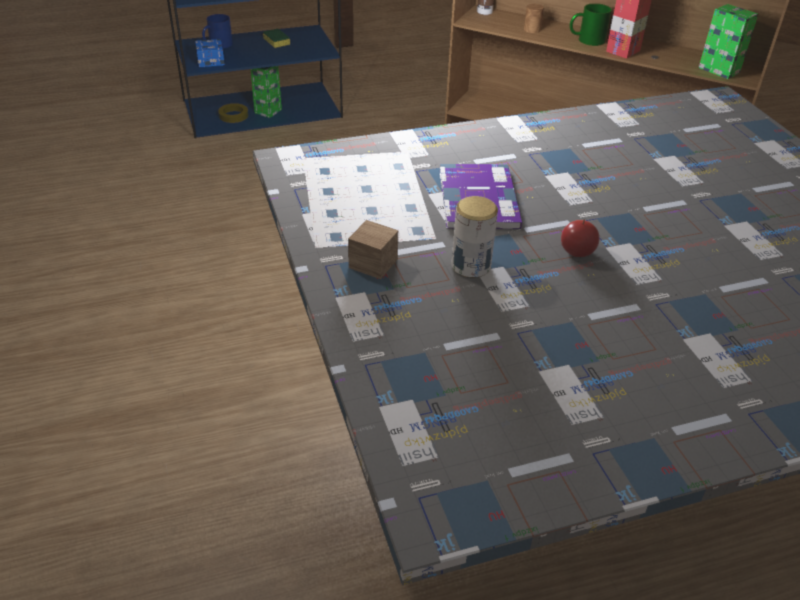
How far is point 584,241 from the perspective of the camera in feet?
4.427

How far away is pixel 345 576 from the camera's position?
5.469 feet

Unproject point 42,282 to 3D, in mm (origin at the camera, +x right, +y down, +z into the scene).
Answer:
(-1034, -51, 2352)

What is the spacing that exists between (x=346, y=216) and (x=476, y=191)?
0.248 meters

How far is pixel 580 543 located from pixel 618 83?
1.411m

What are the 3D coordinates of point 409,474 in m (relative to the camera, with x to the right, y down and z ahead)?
(0.012, 0.222, 1.034)

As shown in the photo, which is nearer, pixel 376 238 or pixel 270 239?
pixel 376 238

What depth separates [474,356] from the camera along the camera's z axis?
1.199m

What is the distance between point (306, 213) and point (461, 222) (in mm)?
329

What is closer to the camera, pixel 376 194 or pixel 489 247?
pixel 489 247

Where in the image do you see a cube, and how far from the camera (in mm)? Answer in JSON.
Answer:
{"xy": [373, 249], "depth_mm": 1299}

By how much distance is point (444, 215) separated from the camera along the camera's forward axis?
1.475 m

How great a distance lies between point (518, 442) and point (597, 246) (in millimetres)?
440

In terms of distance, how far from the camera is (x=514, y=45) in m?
2.544

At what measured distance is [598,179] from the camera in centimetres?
158.1

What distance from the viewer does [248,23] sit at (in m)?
3.825

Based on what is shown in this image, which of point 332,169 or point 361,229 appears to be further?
point 332,169

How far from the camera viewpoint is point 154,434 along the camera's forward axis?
1.936 meters
